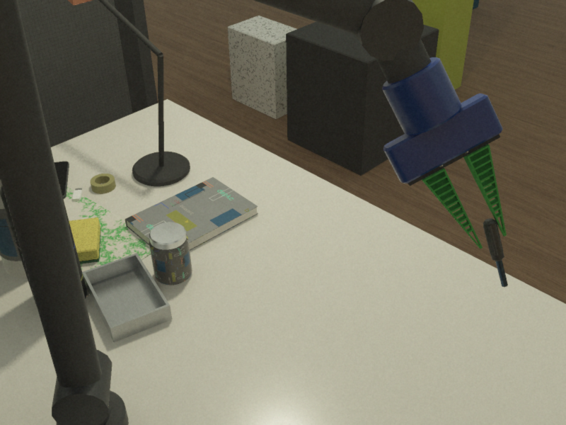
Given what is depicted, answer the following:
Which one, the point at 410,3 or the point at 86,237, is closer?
the point at 410,3

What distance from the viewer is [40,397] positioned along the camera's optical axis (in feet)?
3.302

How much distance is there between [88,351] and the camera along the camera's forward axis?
0.846 meters

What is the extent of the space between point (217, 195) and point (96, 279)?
315 millimetres

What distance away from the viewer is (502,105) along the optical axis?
3033mm

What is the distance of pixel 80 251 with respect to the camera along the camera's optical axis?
4.048ft

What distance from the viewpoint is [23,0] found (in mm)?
1621

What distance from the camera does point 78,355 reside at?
0.834 meters

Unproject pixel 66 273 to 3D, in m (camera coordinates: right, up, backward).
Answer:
(-0.246, -0.070, -0.763)

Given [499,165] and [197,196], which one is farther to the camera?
[499,165]

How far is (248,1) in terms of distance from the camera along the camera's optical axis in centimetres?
421.1

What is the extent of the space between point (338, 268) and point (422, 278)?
151mm

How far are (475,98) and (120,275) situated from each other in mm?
715

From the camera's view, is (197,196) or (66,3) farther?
(66,3)

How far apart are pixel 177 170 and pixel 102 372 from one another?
653mm

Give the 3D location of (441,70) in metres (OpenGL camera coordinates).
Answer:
(0.182, 0.163, -0.771)

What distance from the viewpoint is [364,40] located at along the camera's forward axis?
745 mm
